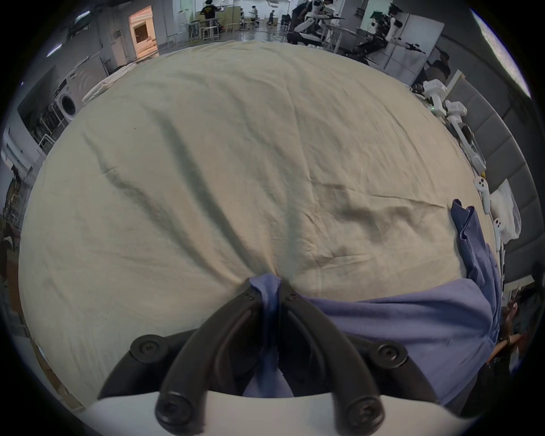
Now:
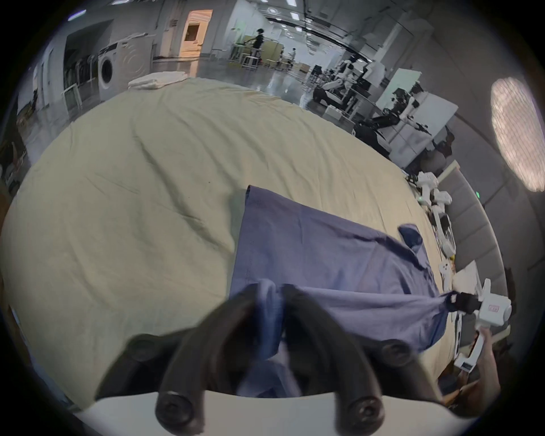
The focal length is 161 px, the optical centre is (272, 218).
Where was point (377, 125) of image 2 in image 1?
[365, 51]
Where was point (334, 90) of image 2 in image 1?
[308, 30]
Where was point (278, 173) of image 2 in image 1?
[224, 85]
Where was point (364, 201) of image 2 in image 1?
[362, 97]
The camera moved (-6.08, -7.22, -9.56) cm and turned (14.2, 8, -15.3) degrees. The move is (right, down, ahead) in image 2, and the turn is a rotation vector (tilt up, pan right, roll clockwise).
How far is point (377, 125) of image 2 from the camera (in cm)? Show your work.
Same point in image 1: (365, 51)
Lens distortion: too large to triangulate
Estimated depth ≈ 187.1 cm
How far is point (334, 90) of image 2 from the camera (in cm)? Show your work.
Same point in image 1: (308, 30)
Lens distortion: too large to triangulate
Estimated depth ≈ 266.3 cm
